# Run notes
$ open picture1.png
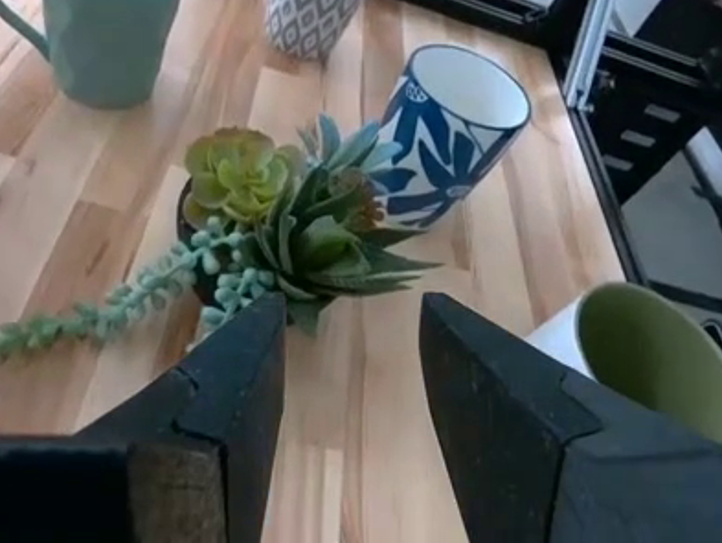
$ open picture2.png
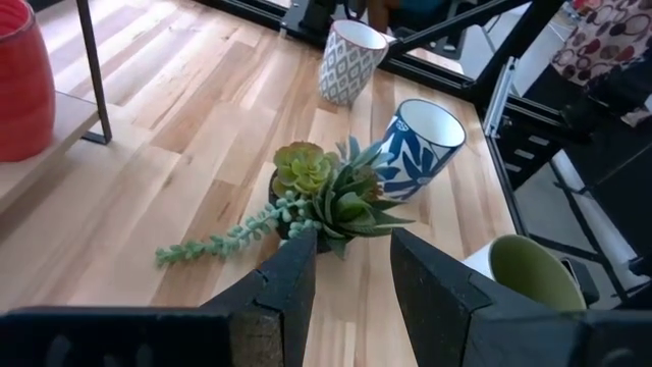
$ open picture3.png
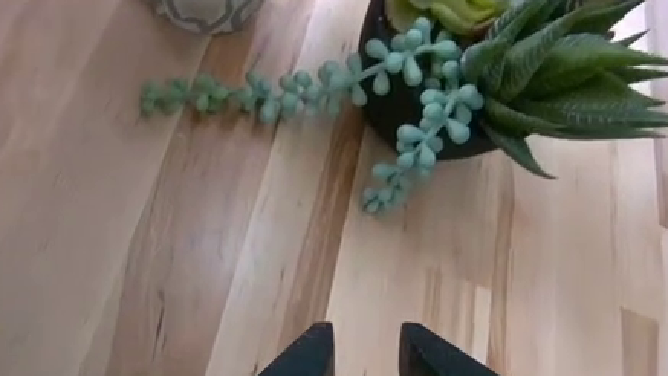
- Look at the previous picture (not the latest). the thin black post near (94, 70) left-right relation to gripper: Left.
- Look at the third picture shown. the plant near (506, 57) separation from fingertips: 5.3 inches.
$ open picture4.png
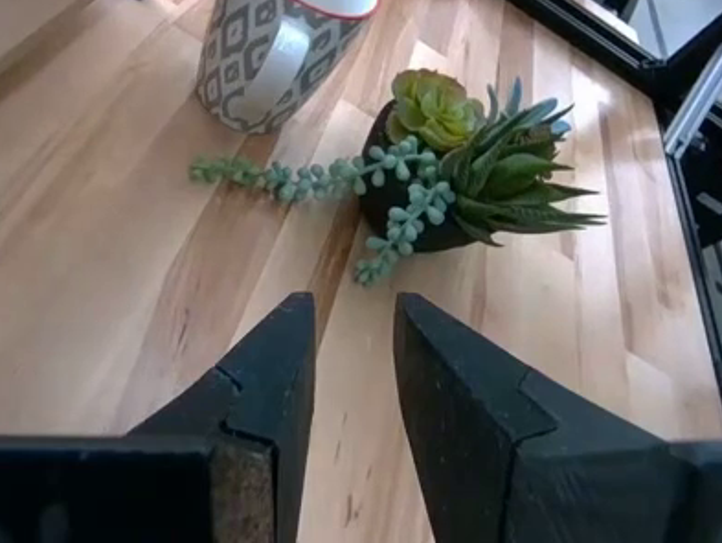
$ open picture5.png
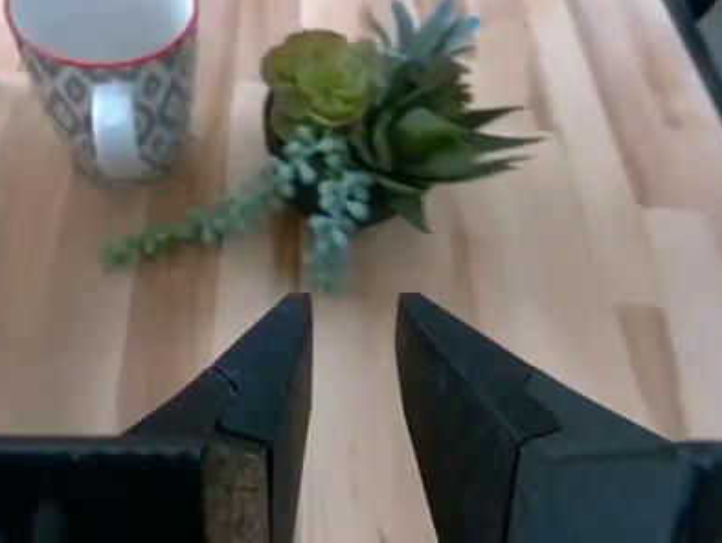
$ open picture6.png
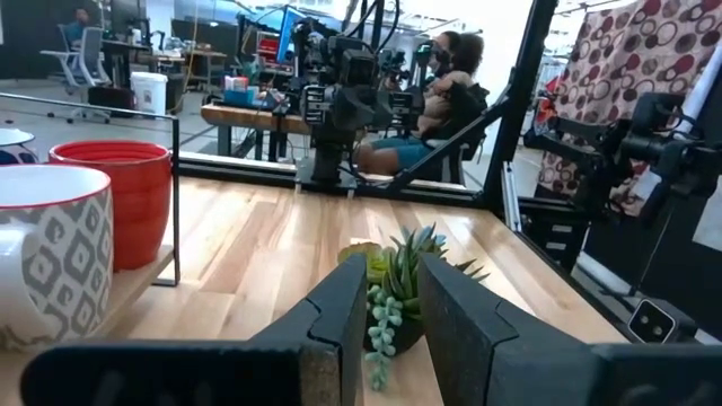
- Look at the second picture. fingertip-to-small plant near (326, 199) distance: 6.2 inches.
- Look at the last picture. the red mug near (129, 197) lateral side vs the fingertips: Left.
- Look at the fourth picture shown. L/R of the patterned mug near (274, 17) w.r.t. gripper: Left.
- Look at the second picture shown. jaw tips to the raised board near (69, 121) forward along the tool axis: 7.9 inches.
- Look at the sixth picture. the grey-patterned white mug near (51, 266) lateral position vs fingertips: Left by 7.6 inches.
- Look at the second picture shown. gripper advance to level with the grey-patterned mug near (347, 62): 16.1 inches.
